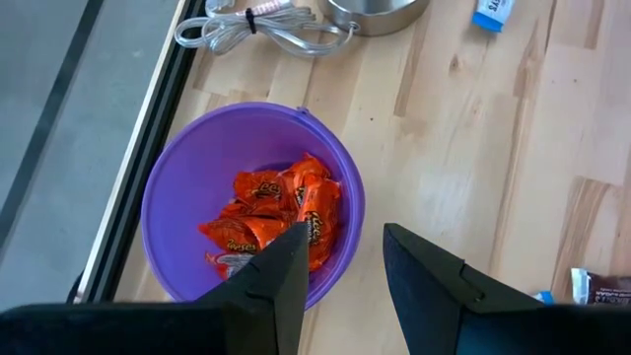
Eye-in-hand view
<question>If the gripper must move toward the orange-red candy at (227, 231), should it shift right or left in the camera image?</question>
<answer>Left.</answer>
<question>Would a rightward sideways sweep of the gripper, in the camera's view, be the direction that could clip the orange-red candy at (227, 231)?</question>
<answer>No.</answer>
